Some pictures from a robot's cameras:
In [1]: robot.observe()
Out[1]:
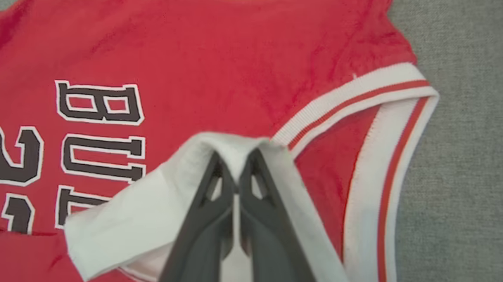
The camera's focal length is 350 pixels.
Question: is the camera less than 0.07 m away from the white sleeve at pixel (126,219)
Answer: no

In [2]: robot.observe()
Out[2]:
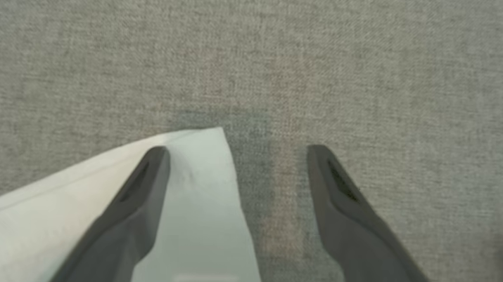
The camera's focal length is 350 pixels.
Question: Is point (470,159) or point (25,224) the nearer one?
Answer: Point (25,224) is closer to the camera.

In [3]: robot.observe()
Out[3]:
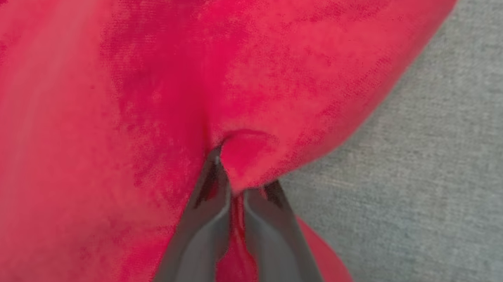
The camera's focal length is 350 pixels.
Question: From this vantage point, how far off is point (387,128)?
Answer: Maybe 0.116 m.

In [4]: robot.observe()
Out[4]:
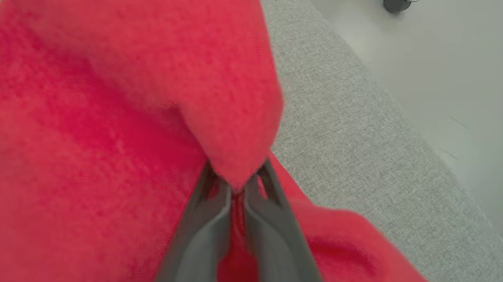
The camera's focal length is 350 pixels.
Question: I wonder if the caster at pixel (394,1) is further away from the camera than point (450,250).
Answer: yes

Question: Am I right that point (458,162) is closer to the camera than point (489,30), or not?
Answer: yes

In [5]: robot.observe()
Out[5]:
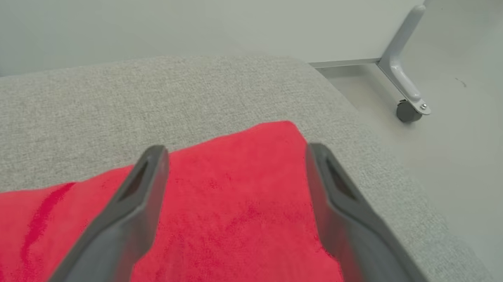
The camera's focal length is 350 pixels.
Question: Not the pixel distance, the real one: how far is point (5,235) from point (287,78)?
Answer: It's about 0.283 m.

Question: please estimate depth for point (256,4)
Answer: 0.716 m or so.

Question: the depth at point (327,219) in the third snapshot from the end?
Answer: About 0.120 m from the camera.

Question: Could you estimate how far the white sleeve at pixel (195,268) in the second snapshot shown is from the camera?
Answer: The depth is 0.107 m.

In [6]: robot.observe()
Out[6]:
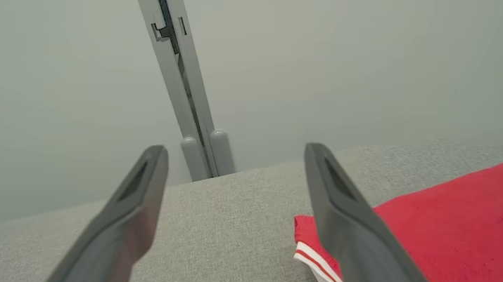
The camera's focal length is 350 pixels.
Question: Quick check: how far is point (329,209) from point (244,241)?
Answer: 0.276 m or so.

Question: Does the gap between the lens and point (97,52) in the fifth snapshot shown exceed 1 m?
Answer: no

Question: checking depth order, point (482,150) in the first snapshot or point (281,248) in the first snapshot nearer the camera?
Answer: Point (281,248) in the first snapshot is closer.

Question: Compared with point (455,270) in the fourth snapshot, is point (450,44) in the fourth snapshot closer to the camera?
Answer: no

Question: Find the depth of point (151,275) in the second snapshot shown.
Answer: The depth is 0.104 m.

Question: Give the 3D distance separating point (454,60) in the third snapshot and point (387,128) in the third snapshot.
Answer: 0.029 m

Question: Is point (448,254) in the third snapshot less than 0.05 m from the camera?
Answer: no

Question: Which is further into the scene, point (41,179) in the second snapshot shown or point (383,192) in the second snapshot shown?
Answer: That's point (383,192) in the second snapshot shown.

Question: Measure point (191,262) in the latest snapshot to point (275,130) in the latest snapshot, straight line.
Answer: About 0.504 m apart.

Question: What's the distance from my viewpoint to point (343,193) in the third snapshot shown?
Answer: Depth: 0.119 m.

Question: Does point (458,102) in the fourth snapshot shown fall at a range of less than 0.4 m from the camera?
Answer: no

